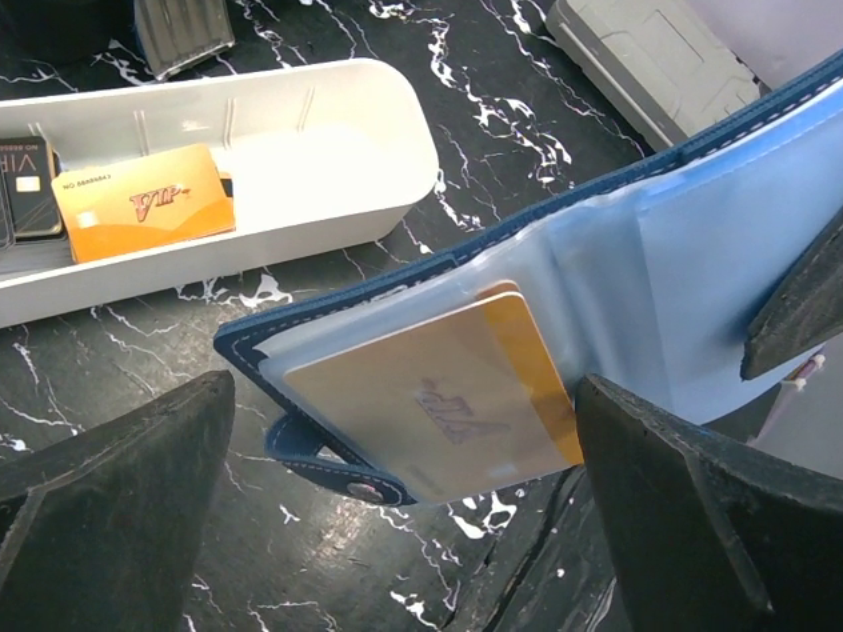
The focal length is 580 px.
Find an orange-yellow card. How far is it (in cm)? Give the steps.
Position in the image: (139, 204)
Edge pixels: (64, 219), (223, 185)
Span in pixels = √((223 − 64)² + (219 − 185)²) = 163 px
Actual span ≈ 8.7 cm
Distance from the camera = focal length × actual span ÷ span in pixels = 580 × 8.7 ÷ 163 = 31.0 cm
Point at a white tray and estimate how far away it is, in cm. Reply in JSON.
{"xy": [315, 132], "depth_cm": 43.0}
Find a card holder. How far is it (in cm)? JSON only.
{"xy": [646, 259], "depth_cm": 10.8}
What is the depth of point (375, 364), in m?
0.12
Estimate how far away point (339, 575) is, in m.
0.38
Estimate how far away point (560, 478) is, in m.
0.45
